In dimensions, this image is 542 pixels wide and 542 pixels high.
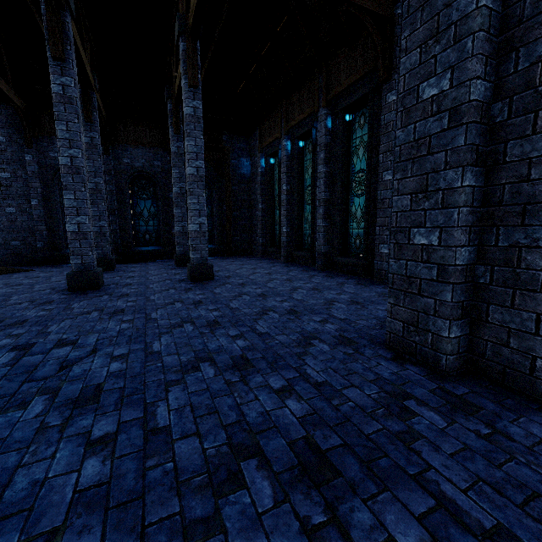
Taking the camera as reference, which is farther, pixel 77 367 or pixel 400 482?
pixel 77 367

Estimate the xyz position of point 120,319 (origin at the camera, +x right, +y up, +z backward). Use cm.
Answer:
(-263, -85, -475)

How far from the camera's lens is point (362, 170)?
8.73 meters

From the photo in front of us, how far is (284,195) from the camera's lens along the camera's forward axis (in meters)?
12.6

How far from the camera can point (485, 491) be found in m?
1.58

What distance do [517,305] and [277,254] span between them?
39.7 feet

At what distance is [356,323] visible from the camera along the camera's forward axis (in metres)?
4.41

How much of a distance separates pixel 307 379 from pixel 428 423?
3.55 ft

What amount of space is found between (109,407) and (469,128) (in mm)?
4072

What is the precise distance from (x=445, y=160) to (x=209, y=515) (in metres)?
3.38

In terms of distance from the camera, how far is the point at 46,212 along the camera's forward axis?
1271 centimetres

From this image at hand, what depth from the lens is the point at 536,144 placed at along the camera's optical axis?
2258 millimetres

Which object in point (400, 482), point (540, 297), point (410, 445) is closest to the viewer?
point (400, 482)

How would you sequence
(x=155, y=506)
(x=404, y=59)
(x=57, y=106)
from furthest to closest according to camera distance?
(x=57, y=106), (x=404, y=59), (x=155, y=506)

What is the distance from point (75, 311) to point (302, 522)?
5.58 m

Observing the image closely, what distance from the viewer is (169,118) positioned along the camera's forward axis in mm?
11078

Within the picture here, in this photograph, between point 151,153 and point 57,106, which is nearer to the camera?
point 57,106

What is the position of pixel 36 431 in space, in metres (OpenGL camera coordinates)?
(-1.81, -1.24, -2.09)

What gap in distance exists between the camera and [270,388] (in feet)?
8.64

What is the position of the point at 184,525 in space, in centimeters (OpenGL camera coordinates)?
(-45, -132, -141)

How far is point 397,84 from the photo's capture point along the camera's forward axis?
22.4 ft

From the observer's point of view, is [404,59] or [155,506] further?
[404,59]

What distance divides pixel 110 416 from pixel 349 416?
6.50 ft
